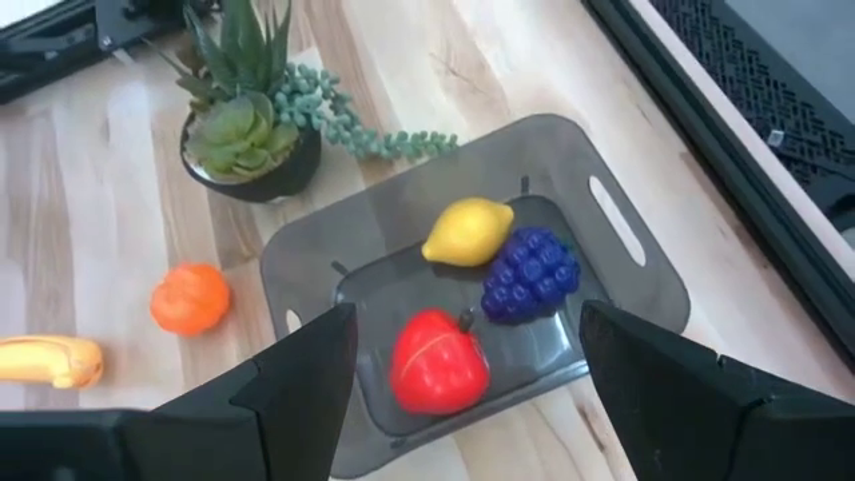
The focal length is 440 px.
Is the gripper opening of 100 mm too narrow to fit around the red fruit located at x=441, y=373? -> No.
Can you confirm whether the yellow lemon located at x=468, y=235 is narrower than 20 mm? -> No.
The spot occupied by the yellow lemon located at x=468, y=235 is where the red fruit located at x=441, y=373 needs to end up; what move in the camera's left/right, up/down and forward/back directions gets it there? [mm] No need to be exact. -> 18 mm to the right, then 75 mm up, then 37 mm forward.
